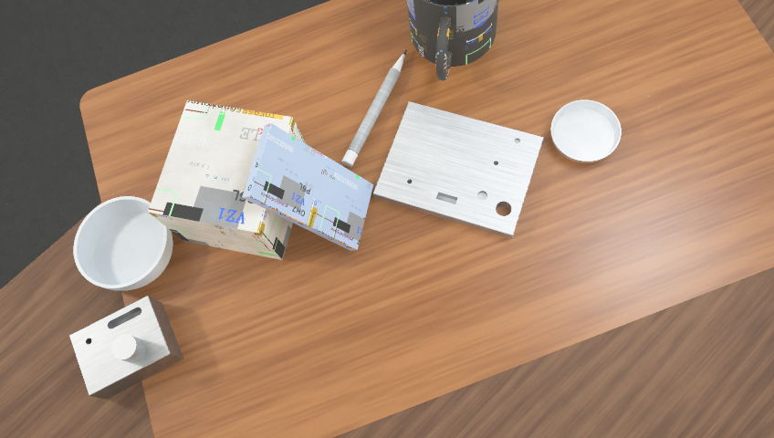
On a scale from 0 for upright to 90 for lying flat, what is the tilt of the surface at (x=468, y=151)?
90 degrees.
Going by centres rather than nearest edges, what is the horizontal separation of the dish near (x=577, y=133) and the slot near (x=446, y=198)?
14.5 cm.
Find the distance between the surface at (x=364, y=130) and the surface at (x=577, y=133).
20.3 cm.
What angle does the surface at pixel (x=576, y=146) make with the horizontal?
0 degrees.
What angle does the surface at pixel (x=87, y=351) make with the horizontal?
0 degrees.
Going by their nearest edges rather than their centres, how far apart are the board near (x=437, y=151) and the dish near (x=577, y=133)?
0.7 cm.
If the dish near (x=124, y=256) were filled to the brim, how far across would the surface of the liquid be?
8.3 cm.
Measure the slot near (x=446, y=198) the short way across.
0.7 cm.
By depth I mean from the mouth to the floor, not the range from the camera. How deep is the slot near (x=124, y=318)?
1.0 cm.
